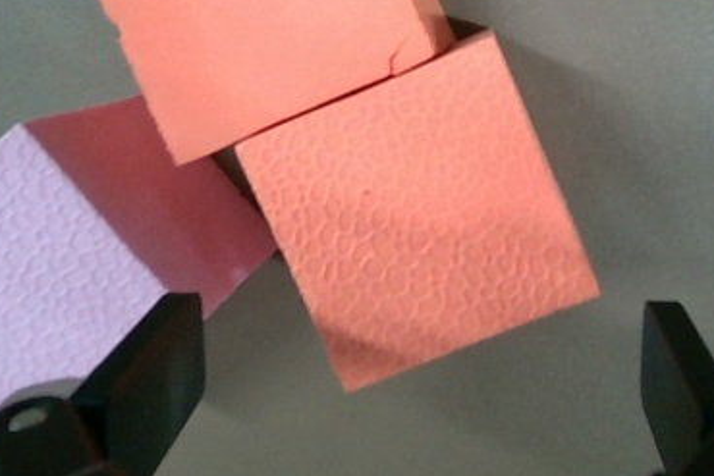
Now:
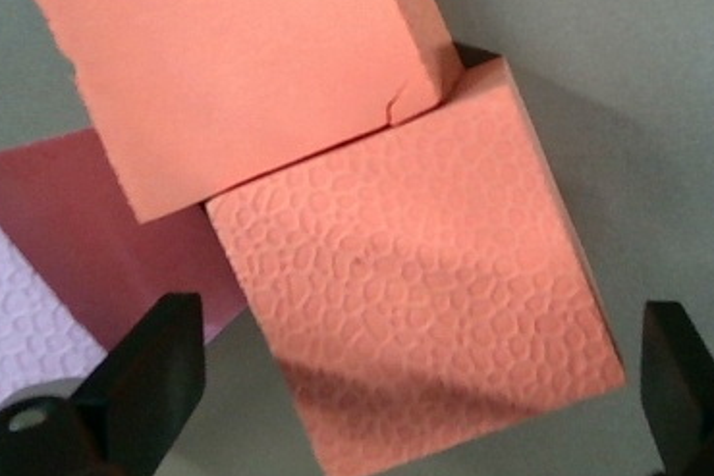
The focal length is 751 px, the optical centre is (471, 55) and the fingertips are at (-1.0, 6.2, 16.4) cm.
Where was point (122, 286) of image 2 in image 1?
[167, 228]
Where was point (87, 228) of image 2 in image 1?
[135, 179]
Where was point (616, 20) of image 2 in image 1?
out of view
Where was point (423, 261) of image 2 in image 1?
[423, 191]
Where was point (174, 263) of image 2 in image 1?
[212, 208]
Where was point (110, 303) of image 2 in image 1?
[163, 241]
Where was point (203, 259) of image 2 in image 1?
[234, 206]
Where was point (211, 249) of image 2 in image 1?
[239, 198]
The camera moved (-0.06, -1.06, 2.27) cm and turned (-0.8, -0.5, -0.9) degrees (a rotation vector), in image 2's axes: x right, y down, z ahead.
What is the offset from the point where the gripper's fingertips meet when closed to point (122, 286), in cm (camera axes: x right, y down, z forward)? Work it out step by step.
Same point in image 1: (167, 228)
Lens distortion: small
Without the rotation = (167, 228) rotated by (0.8, 0.5, 0.9) degrees = (173, 212)
Disparity in y = 212 − 286 = -74 px
Pixels from centre = 212 − 55 = 157 px
Depth = (focal length × move down − pixels from centre × move ahead) ÷ disparity = (751 × (-1.06) − 157 × 2.27) ÷ (-74) = (-796.06 − 356.39) ÷ (-74) = -1152.45 ÷ (-74) = 15.6 cm
Right of the camera = (x − centre x) × depth ÷ focal length = (122 − 471) × 15.6 ÷ 751 = -7.2 cm
Down from the camera = (y − centre y) × depth ÷ focal length = (286 − 55) × 15.6 ÷ 751 = 4.8 cm
Offset = (right, down, depth) − fingertips = (-7.2, 4.8, 15.6) − (-1.0, 6.2, 16.4) = (-6.2, -1.4, -0.8) cm
Would closing now pinch that exact spot? no
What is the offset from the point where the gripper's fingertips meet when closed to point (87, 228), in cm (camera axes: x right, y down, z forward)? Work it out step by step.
Same point in image 1: (135, 179)
Lens distortion: small
Without the rotation = (135, 179) rotated by (0.8, 0.5, 0.9) degrees = (142, 163)
Disparity in y = 163 − 228 = -65 px
Pixels from centre = 163 − 55 = 108 px
Depth = (focal length × move down − pixels from centre × move ahead) ÷ disparity = (751 × (-1.06) − 108 × 2.27) ÷ (-65) = (-796.06 − 245.16) ÷ (-65) = -1041.22 ÷ (-65) = 16.0 cm
Right of the camera = (x − centre x) × depth ÷ focal length = (87 − 471) × 16.0 ÷ 751 = -8.2 cm
Down from the camera = (y − centre y) × depth ÷ focal length = (228 − 55) × 16.0 ÷ 751 = 3.7 cm
Offset = (right, down, depth) − fingertips = (-8.2, 3.7, 16.0) − (-1.0, 6.2, 16.4) = (-7.2, -2.5, -0.4) cm
Would closing now pinch that exact spot? no
